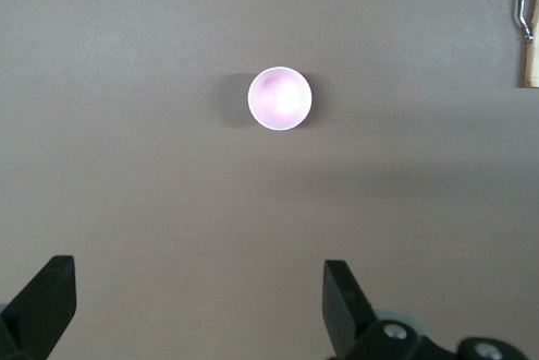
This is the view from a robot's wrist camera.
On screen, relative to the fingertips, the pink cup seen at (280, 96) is higher.
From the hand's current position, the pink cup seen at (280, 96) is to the right.
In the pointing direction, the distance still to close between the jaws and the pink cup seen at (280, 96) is 16.4 in.
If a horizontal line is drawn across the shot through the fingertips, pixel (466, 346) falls below it.
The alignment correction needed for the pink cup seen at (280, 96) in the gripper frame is 3.2 in right and 2.5 in up.
